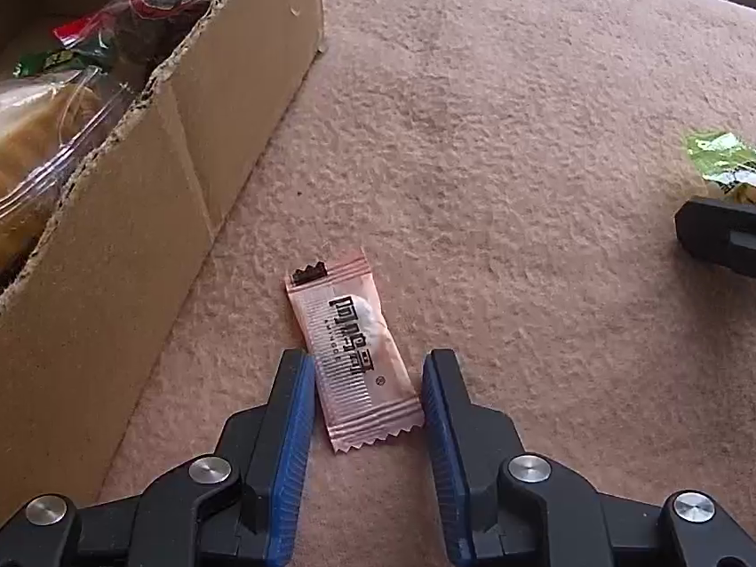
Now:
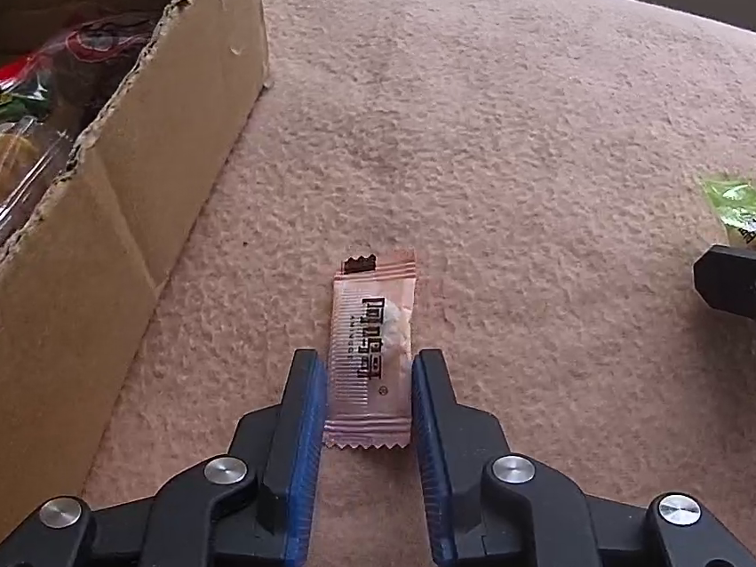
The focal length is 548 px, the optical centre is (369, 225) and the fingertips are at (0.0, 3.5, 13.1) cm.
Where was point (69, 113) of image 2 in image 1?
[130, 69]
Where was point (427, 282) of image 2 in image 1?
[473, 235]
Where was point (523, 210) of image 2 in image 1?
[566, 172]
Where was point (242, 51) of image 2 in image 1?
[300, 14]
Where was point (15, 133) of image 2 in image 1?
[79, 83]
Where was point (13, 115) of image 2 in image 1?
[77, 67]
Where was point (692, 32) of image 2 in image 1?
[729, 17]
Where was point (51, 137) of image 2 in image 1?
[113, 88]
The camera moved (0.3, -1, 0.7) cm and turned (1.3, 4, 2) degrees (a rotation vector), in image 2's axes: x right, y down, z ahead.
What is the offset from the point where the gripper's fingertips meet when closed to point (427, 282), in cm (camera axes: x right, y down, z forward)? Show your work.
Same point in image 1: (473, 235)
Lens distortion: small
With the camera's turn undone = (473, 235) rotated by (-1.3, -4, -2) degrees = (434, 244)
Shift in y = 244 − 282 = -38 px
Pixels from centre = 244 − 225 = 19 px
Depth = (focal length × move down − pixels from centre × move ahead) / shift = (548 × (-1) − 19 × 0.7) / (-38) = (-548 − 13.3) / (-38) = -561.3 / (-38) = 14.8 cm
Right of the camera = (x − centre x) × depth / focal length = (427 − 369) × 14.8 / 548 = 1.6 cm
Down from the camera = (y − centre y) × depth / focal length = (282 − 225) × 14.8 / 548 = 1.5 cm
Offset = (right, down, depth) − fingertips = (1.6, 1.5, 14.8) − (0.0, 3.5, 13.1) = (1.6, -2.0, 1.7) cm
Between the fingers? no
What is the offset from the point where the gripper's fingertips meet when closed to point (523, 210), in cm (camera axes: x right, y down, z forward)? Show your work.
Same point in image 1: (566, 172)
Lens distortion: too large to triangulate
Depth by eye ≈ 15.6 cm
Right of the camera = (x − centre x) × depth / focal length = (523 − 369) × 15.6 / 548 = 4.4 cm
Down from the camera = (y − centre y) × depth / focal length = (210 − 225) × 15.6 / 548 = -0.4 cm
Offset = (right, down, depth) − fingertips = (4.4, -0.4, 15.6) − (0.0, 3.5, 13.1) = (4.4, -3.9, 2.5) cm
Between the fingers? no
